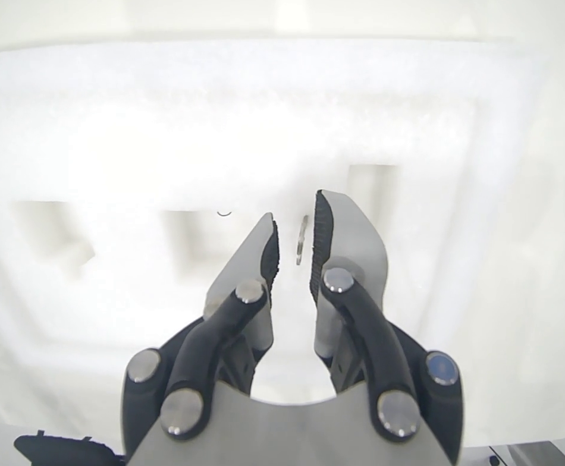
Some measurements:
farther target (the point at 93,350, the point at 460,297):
The point at 93,350
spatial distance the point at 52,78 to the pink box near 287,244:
No pink box in this image
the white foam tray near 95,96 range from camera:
12.1cm
